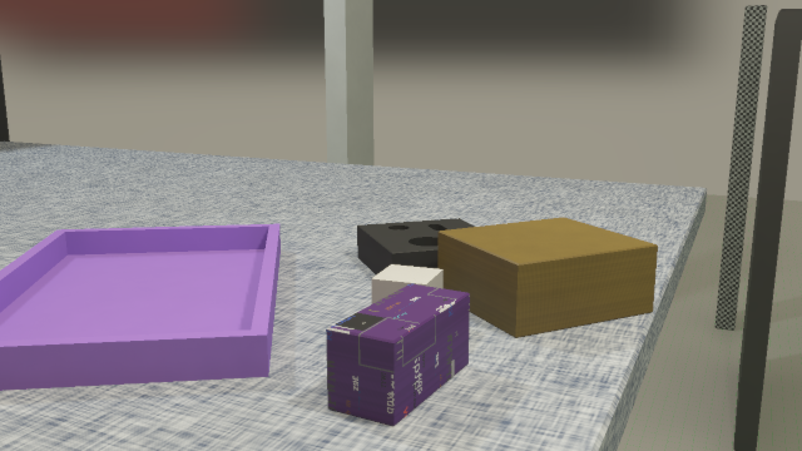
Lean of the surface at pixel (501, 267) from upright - 0 deg
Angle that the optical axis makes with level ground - 12 deg
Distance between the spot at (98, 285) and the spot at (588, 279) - 308 mm
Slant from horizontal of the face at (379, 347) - 89 deg
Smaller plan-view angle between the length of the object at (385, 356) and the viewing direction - 29 deg
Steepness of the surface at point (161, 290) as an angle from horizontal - 0 deg
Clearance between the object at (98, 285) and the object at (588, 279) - 101 mm
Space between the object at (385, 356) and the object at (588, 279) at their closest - 46 mm
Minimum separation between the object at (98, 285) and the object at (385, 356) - 44 mm
